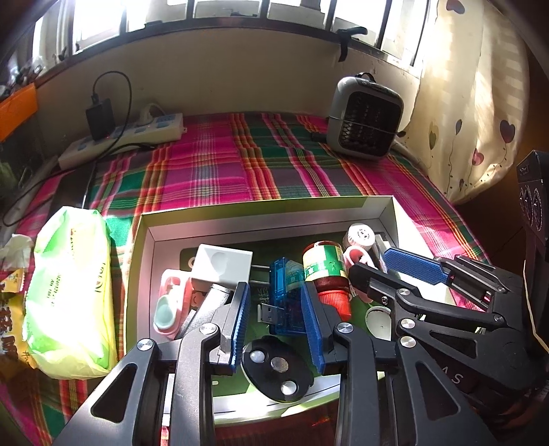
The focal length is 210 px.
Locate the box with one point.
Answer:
(387, 209)

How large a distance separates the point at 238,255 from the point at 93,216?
0.135m

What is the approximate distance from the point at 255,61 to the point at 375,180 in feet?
1.058

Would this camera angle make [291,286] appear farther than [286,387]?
Yes

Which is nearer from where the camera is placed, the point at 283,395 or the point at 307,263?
the point at 283,395

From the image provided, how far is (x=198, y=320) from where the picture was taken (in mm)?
110

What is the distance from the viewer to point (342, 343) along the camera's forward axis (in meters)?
0.073

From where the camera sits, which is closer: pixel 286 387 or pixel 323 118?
pixel 286 387

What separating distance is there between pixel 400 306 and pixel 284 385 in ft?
0.251

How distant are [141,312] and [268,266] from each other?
0.104 metres

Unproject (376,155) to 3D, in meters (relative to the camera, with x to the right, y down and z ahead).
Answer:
(0.173, -0.131, 0.308)

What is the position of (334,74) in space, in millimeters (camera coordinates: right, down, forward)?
(135, -353, 358)

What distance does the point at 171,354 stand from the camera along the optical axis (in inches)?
2.61

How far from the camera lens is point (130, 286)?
109 mm

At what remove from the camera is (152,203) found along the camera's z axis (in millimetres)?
200

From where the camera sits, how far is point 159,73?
0.898ft

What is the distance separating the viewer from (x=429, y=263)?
0.419 ft

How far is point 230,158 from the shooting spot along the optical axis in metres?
0.267
